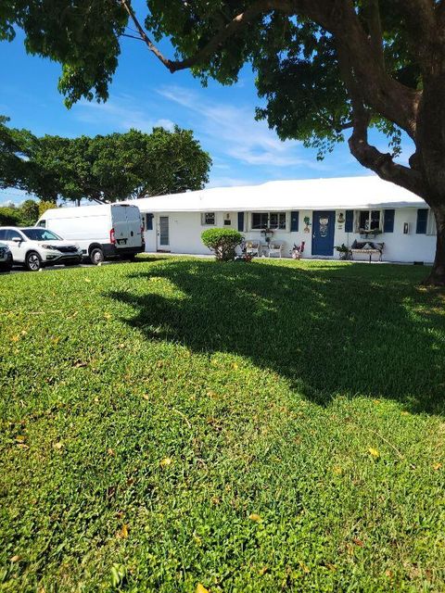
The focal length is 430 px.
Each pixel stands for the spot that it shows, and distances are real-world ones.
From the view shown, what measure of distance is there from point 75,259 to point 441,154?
12.7m

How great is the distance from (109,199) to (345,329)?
37990 millimetres

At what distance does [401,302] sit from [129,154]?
34090 millimetres

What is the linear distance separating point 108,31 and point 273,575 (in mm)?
10121

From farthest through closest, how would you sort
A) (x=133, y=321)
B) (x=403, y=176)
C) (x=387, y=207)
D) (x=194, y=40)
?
(x=387, y=207)
(x=194, y=40)
(x=403, y=176)
(x=133, y=321)

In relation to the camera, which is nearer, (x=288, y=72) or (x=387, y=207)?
(x=288, y=72)

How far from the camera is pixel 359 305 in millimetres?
7184

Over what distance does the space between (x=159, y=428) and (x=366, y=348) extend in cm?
313

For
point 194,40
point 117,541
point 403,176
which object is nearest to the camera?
point 117,541

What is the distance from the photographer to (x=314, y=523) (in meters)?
2.79

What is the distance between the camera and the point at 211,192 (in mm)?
26094

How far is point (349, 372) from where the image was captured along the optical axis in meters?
4.92

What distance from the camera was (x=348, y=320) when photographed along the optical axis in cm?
640

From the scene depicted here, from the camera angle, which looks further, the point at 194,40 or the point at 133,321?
the point at 194,40

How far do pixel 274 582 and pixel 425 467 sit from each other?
167cm

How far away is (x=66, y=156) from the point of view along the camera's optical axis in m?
38.1

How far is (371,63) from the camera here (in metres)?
8.52

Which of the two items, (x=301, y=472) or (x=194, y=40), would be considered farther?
(x=194, y=40)

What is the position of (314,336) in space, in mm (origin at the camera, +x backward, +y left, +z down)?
(-5688, -1226, 536)

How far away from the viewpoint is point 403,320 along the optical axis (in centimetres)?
675

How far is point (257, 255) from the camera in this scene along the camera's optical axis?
69.3ft

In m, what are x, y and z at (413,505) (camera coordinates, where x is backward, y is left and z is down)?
(-3.00, -1.33, 1.46)

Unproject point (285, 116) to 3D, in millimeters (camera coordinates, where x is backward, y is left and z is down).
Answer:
(-13492, -1973, -5685)
